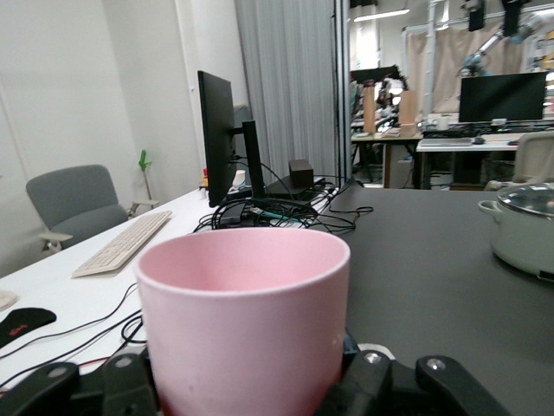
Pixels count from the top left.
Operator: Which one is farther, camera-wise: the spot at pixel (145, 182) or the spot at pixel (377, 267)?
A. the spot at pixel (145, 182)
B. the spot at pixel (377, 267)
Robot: A
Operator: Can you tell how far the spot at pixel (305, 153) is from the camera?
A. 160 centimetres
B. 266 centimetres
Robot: B
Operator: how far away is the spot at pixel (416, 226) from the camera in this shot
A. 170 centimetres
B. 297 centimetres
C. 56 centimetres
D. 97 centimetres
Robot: D
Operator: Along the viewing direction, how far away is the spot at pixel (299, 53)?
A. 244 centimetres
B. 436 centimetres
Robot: A
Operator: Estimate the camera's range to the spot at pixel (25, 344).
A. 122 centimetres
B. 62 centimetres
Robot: B
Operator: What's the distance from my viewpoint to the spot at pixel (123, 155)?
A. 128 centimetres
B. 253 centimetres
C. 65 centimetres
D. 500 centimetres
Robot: B
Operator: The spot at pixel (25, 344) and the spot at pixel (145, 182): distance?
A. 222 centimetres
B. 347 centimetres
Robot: A
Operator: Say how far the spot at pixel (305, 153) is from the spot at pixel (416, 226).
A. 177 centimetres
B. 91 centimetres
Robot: A
